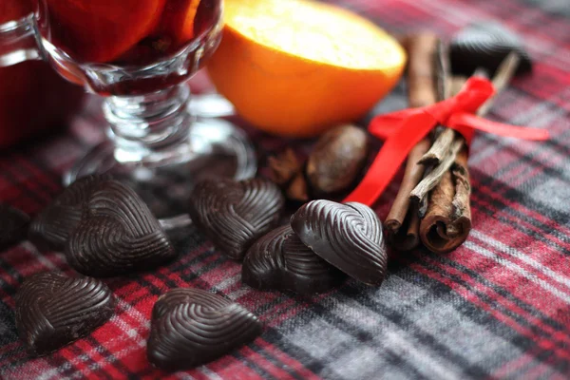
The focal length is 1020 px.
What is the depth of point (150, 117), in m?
0.350
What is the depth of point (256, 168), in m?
0.369
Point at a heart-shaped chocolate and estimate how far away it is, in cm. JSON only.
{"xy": [197, 329], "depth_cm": 29.1}
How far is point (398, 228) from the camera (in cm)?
31.6
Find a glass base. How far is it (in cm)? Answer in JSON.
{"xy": [177, 166], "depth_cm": 37.1}
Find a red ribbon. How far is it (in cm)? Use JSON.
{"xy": [422, 124], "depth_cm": 34.2}
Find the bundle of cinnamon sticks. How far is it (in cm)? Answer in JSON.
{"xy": [436, 157], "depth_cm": 32.4}
